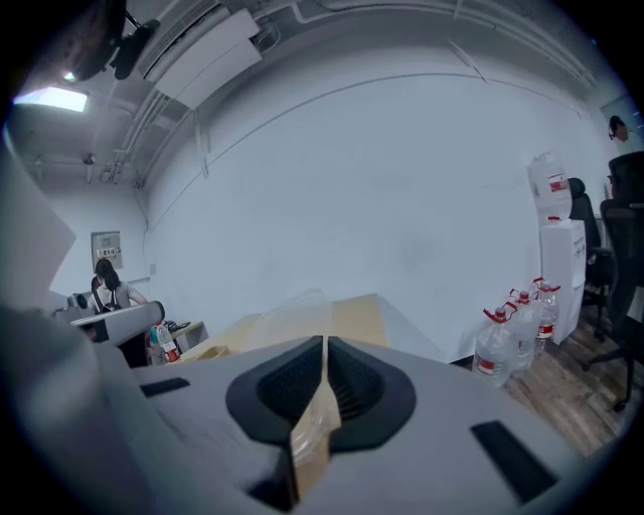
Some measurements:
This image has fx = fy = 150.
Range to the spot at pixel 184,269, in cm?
129.5 cm
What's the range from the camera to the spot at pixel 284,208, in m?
0.928 m
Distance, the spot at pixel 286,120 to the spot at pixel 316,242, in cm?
92.7 cm
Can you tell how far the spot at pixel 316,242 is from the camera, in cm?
90.6 cm
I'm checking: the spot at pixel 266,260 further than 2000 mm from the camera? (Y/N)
N
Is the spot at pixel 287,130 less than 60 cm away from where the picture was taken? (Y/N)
N
